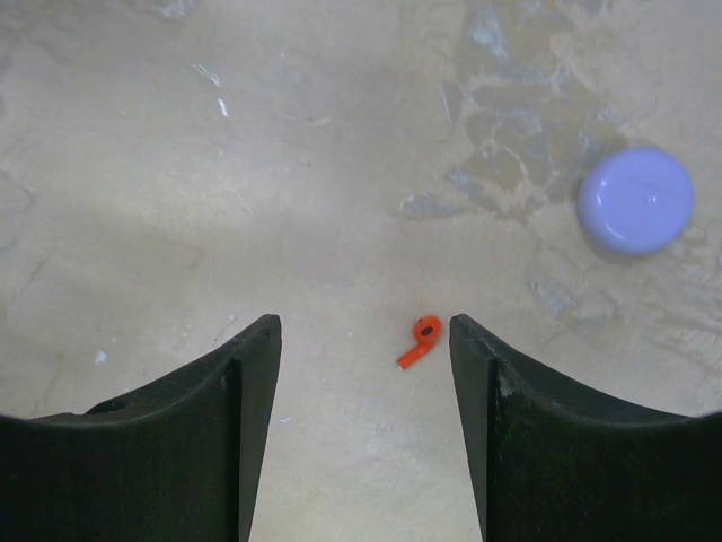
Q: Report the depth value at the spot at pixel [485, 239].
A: 22 cm.
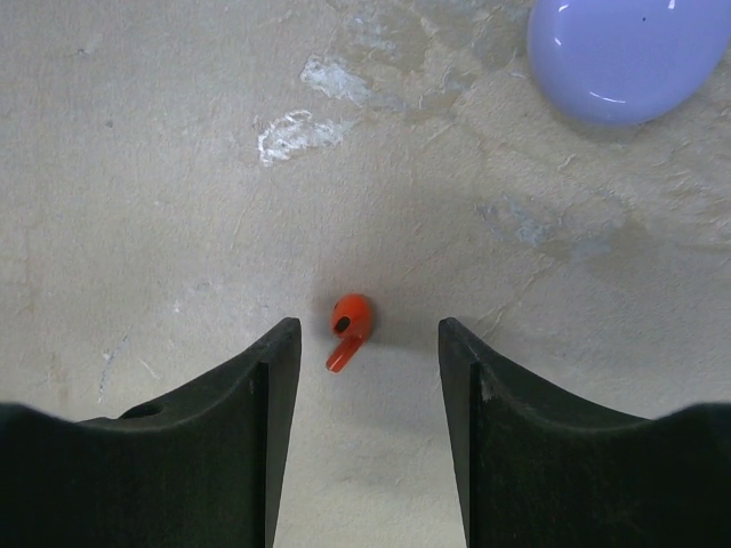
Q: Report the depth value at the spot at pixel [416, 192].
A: 15 cm.
